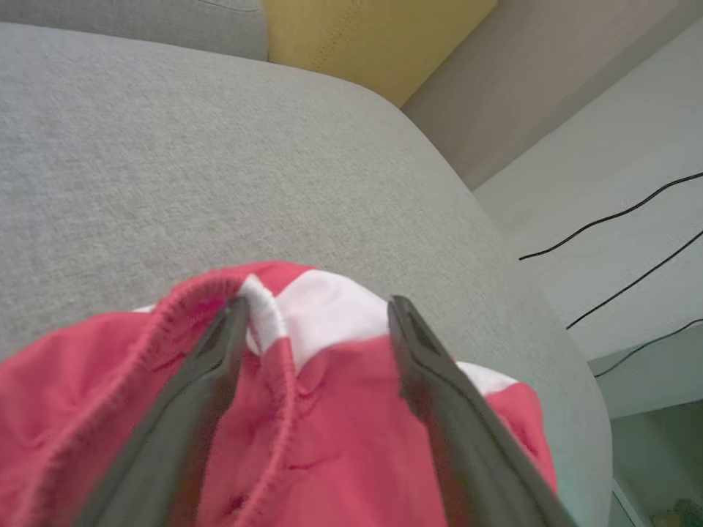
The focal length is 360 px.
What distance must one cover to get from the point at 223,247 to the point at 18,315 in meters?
0.08

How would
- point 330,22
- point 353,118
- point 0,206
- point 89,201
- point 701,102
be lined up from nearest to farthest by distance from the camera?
point 0,206
point 89,201
point 353,118
point 330,22
point 701,102

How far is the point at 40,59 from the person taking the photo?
0.16m

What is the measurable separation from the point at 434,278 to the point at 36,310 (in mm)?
232

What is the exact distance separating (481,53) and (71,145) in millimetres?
656

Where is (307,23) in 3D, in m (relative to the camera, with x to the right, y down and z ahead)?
(-0.057, -0.308, 0.463)

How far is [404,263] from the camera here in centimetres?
26.1

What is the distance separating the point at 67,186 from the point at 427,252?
9.20 inches

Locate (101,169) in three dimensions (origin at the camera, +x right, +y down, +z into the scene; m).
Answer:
(-0.107, -0.041, 0.144)

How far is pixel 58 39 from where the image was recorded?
0.17 meters

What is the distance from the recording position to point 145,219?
14.4 centimetres

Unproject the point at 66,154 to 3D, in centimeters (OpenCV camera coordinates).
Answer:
(-11.8, -4.6, 13.7)

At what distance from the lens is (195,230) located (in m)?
0.16

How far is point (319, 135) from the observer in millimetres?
299

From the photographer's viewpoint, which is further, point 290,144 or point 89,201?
point 290,144

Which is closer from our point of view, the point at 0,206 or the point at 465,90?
the point at 0,206

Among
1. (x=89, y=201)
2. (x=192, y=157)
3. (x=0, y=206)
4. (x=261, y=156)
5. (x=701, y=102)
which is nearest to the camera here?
(x=0, y=206)

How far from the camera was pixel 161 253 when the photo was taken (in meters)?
0.14

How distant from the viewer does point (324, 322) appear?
0.407 feet

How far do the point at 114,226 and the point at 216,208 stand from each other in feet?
0.17

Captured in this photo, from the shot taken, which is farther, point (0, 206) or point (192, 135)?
point (192, 135)

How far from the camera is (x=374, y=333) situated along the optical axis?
0.12 m

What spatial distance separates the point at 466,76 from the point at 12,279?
703mm
